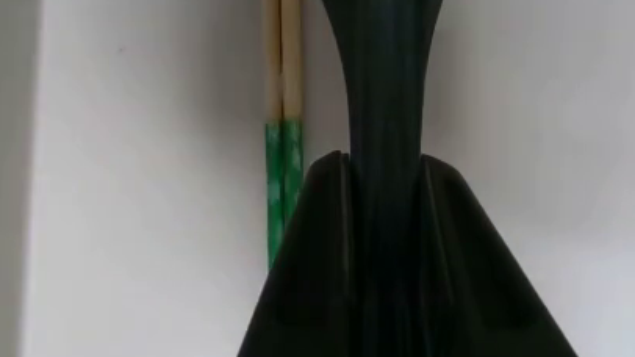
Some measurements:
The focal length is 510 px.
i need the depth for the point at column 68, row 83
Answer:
Around 21.9 cm.
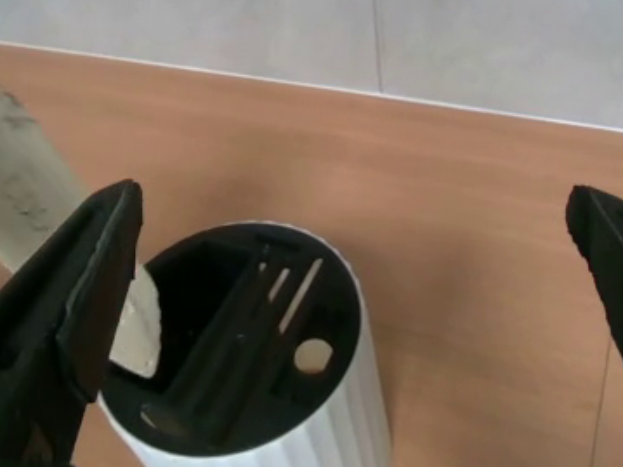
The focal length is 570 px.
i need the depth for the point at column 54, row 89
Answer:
Around 94.3 cm.
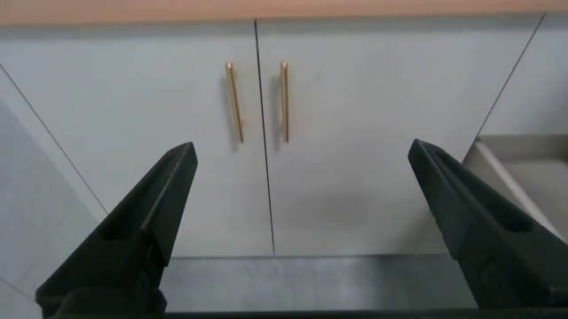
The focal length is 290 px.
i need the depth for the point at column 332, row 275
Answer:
Around 93.0 cm.
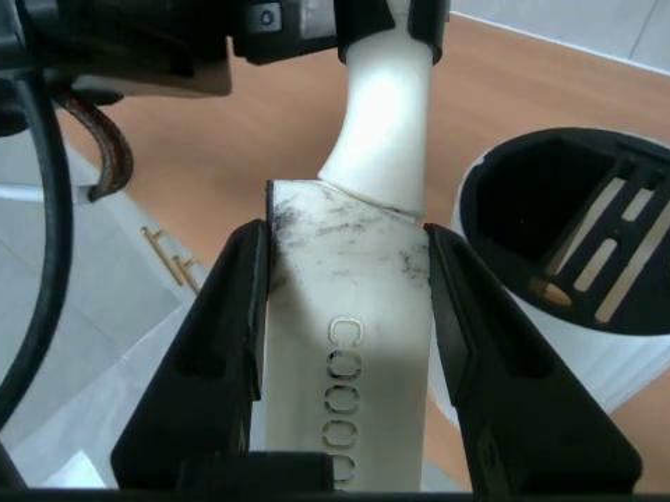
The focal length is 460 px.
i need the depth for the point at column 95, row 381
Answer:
Around 122.1 cm.
